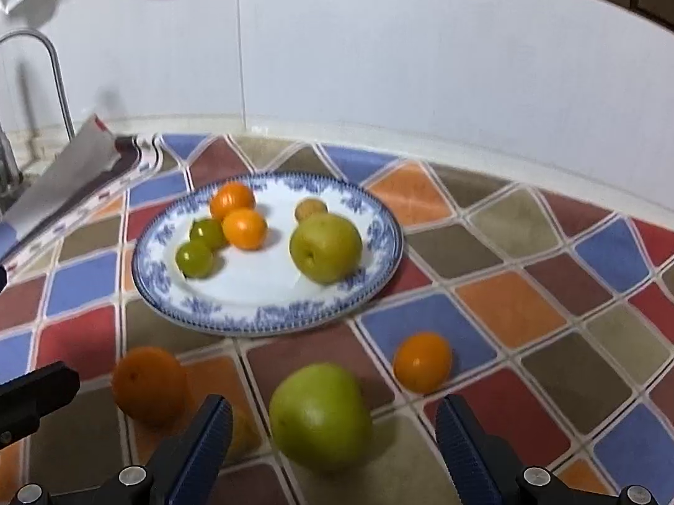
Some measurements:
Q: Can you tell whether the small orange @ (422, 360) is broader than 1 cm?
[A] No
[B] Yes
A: [B] Yes
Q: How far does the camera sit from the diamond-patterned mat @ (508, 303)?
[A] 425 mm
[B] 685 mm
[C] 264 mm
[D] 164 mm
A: [C] 264 mm
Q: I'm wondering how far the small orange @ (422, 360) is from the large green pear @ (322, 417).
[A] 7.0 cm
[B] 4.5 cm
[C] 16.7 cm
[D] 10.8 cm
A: [A] 7.0 cm
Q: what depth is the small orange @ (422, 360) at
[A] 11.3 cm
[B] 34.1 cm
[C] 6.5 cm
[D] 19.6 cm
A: [D] 19.6 cm
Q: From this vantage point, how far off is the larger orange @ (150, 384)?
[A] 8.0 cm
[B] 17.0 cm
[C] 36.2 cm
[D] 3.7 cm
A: [B] 17.0 cm
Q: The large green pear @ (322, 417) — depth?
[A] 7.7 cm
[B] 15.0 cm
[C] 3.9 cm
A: [B] 15.0 cm
